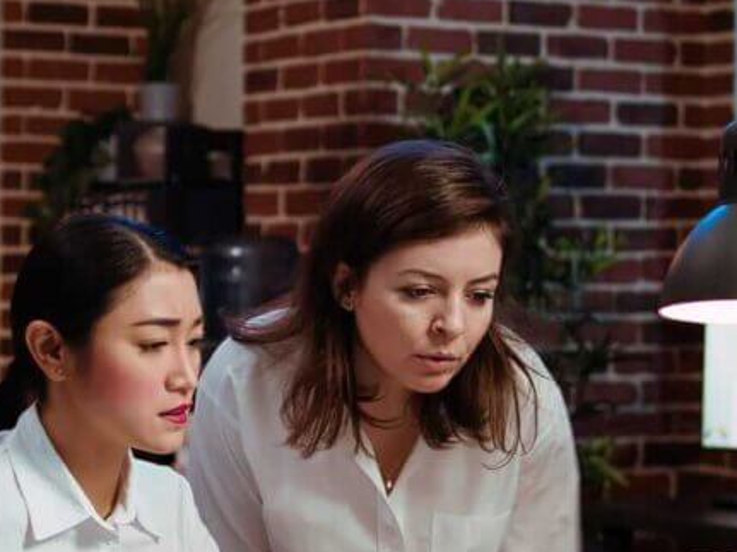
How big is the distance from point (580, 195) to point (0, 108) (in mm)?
1765

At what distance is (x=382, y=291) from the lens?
259 centimetres

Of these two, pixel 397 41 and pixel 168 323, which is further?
pixel 397 41

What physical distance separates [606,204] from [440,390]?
2.71 metres

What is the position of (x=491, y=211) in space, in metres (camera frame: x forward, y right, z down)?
(2.63, 0.14, -0.08)

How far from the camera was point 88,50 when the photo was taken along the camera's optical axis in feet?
20.5

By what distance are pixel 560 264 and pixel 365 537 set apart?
7.92 feet

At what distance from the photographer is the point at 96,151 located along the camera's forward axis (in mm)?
6005

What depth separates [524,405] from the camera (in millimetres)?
2809

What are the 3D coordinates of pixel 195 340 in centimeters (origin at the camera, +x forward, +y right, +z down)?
(233, -18, 7)

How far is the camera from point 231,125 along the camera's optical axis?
18.9 ft

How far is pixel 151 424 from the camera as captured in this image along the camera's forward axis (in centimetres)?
226

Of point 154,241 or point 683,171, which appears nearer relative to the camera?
point 154,241

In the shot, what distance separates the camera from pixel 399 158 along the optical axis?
2668 millimetres

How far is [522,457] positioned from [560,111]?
2536 mm

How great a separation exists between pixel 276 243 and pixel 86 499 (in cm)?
278

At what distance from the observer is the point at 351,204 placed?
105 inches

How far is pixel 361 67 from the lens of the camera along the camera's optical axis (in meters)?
5.02

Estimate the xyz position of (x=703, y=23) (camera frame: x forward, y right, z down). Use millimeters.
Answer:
(5506, 820, -620)

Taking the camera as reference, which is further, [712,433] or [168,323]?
[712,433]

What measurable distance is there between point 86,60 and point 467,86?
1.64m
